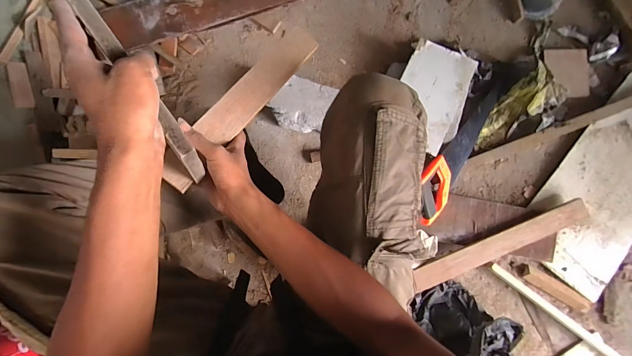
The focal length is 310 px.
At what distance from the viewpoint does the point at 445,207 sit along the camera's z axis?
750 mm

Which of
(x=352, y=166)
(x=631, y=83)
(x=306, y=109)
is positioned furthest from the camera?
(x=631, y=83)

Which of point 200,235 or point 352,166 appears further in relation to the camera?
point 200,235

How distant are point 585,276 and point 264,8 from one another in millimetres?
1051

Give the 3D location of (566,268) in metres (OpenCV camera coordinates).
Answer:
(0.629, 0.227, 0.770)

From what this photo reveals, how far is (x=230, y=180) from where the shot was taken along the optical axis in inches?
15.56

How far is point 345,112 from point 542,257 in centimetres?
66.0

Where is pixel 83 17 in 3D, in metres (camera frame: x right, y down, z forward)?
(-0.216, -0.150, 0.286)

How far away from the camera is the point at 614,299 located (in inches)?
30.29

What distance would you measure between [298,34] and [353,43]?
31.1cm

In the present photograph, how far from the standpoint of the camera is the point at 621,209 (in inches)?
30.88

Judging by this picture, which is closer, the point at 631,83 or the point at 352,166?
the point at 352,166

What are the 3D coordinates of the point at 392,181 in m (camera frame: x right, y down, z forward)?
(0.102, 0.004, 0.410)

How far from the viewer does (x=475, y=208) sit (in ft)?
2.484

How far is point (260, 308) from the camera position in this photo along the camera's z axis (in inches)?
17.68

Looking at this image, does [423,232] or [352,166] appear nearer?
[352,166]

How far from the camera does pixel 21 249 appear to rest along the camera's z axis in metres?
0.330

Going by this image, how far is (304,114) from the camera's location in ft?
2.359

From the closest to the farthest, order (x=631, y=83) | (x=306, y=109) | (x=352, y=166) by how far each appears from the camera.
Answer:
(x=352, y=166) < (x=306, y=109) < (x=631, y=83)

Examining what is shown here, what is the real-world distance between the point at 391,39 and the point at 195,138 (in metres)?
0.613

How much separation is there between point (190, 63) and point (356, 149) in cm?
58.6

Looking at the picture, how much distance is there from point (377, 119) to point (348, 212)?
0.132m

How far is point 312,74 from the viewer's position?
2.622 feet
